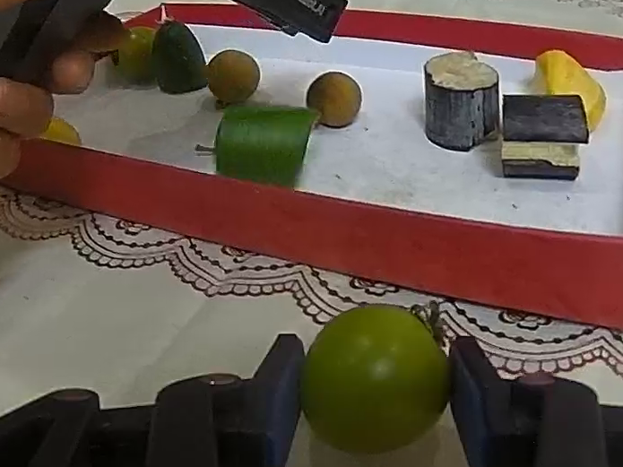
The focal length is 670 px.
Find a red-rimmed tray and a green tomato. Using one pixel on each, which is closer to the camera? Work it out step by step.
Red-rimmed tray: pixel (547, 268), depth ≈ 19.8 cm
Green tomato: pixel (377, 377), depth ≈ 12.6 cm
Comparison: 12.6 < 19.8
Closer: green tomato
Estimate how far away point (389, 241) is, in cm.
21.4
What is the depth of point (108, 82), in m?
0.392
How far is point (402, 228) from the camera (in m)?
0.209
